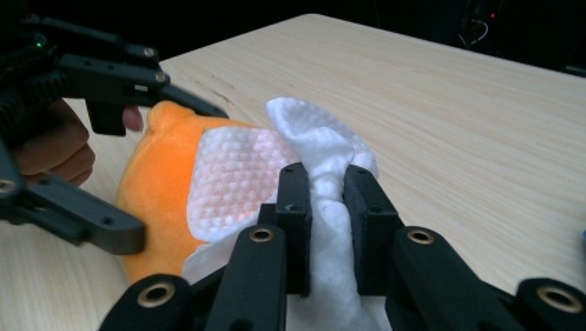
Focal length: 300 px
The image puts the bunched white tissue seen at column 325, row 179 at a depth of 10 cm.
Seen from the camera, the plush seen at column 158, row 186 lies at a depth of 11 cm.
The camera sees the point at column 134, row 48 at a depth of 17 cm.
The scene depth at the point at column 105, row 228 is 10 cm.
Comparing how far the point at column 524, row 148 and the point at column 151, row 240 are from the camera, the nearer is the point at column 151, row 240.
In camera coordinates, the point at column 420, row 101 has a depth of 35 cm.
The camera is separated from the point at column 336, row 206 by 9 cm.
